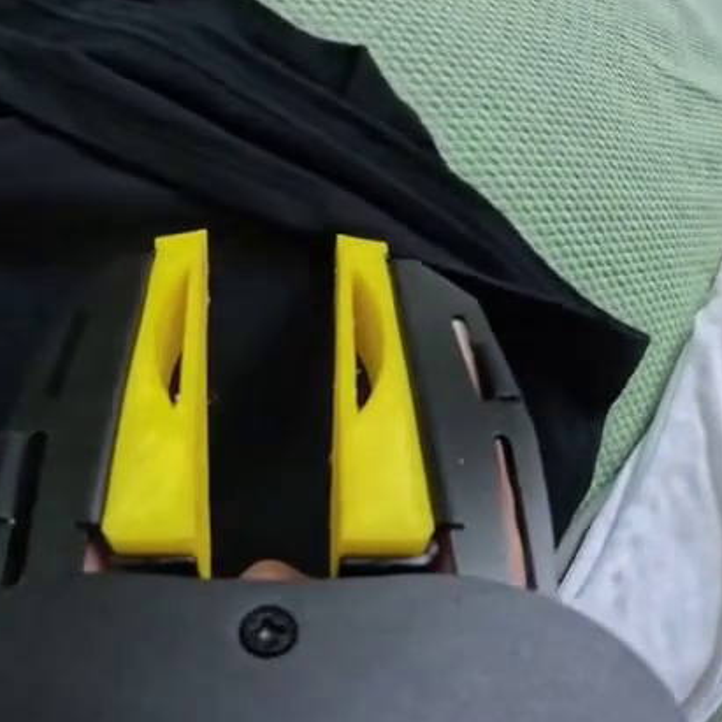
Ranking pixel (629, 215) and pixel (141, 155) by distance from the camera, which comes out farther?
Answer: Pixel (629, 215)
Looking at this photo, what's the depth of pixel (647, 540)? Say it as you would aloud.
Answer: Twenty-three centimetres
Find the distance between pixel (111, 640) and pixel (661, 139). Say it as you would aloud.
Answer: Thirty-six centimetres
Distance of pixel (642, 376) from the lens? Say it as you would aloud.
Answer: Twenty-five centimetres
